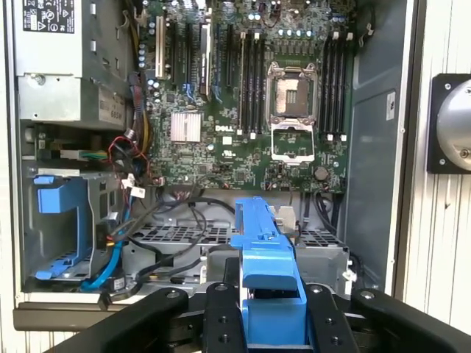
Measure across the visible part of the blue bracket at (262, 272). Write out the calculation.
Physical size ~ 2.1 cm
Edges: (242, 276), (297, 267)
Size in the image = sqrt((297 - 242)**2 + (276 - 267)**2) = 56 px
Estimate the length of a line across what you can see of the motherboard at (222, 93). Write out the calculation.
Physical size ~ 31.1 cm
Edges: (146, 92), (350, 96)
Size in the image = sqrt((350 - 146)**2 + (96 - 92)**2) = 204 px
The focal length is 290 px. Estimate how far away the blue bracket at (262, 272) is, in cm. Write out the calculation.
Depth = focal length * physical size / size in the image = 290 * 2.1 / 56 = 10.9 cm
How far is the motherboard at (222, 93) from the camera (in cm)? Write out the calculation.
Depth = focal length * physical size / size in the image = 290 * 31.1 / 204 = 44.2 cm
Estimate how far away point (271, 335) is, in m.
0.100
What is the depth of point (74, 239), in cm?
41.6
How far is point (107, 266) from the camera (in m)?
0.325
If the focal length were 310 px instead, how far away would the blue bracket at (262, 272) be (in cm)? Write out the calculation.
Depth = focal length * physical size / size in the image = 310 * 2.1 / 56 = 11.6 cm
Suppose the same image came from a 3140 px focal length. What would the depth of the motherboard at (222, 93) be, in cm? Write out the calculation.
Depth = focal length * physical size / size in the image = 3140 * 31.1 / 204 = 478.7 cm
